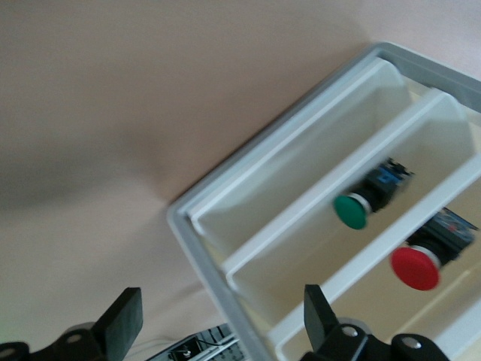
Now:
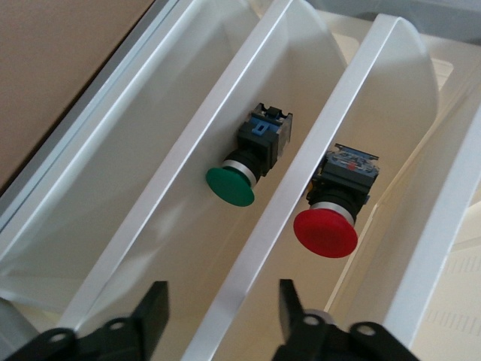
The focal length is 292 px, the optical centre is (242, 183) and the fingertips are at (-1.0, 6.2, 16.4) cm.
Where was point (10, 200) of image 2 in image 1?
[216, 176]
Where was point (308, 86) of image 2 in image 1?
[435, 154]
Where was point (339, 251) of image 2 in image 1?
[420, 285]
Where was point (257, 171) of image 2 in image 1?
[373, 207]
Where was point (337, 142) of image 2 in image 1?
[446, 206]
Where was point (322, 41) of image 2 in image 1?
[458, 127]
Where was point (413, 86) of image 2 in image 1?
out of view
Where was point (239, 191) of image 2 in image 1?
[354, 217]
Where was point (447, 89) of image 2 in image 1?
out of view
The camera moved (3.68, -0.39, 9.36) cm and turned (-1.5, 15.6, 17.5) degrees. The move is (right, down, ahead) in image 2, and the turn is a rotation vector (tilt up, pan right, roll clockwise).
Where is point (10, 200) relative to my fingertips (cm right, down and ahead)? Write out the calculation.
Match in image 1: (216, 176)
Lens distortion: small
Without the rotation = (216, 176) rotated by (1.5, -15.6, -17.5) degrees = (131, 189)
Disparity in x = 131 − 10 = 121 px
Pixels from centre = 131 − 242 = -111 px
Depth = (focal length × move right − pixels from centre × move ahead) ÷ disparity = (292 × 3.68 − (-111) × 9.36) ÷ 121 = (1074.56 − (-1038.96)) ÷ 121 = 2113.52 ÷ 121 = 17.5 cm
Right of the camera ≈ -14.1 cm
Down from the camera ≈ 1.0 cm
Offset = (right, down, depth) − fingertips = (-14.1, 1.0, 17.5) − (-1.0, 6.2, 16.4) = (-13.1, -5.2, 1.1) cm
Between the fingers? no
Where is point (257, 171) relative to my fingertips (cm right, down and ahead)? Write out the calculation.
Match in image 1: (373, 207)
Lens distortion: small
Without the rotation = (373, 207) rotated by (1.5, -15.6, -17.5) degrees = (287, 172)
Disparity in x = 287 − 257 = 30 px
Pixels from centre = 287 − 242 = 45 px
Depth = (focal length × move right − pixels from centre × move ahead) ÷ disparity = (292 × 3.68 − 45 × 9.36) ÷ 30 = (1074.56 − 421.2) ÷ 30 = 653.36 ÷ 30 = 21.8 cm
Right of the camera = (x − centre x) × depth ÷ focal length = (257 − 242) × 21.8 ÷ 292 = 1.1 cm
Down from the camera = (y − centre y) × depth ÷ focal length = (171 − 183) × 21.8 ÷ 292 = -0.9 cm
Offset = (right, down, depth) − fingertips = (1.1, -0.9, 21.8) − (-1.0, 6.2, 16.4) = (2.1, -7.1, 5.4) cm
Between the fingers? no
